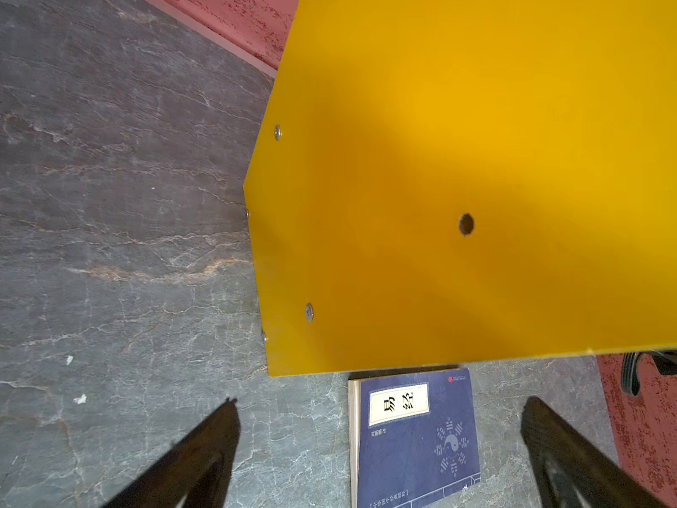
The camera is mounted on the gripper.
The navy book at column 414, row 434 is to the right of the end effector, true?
yes
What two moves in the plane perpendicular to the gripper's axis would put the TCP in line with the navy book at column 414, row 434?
Go 1.7 inches right and 9.9 inches down.
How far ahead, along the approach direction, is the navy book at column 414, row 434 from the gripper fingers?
The navy book at column 414, row 434 is 6.1 inches ahead.
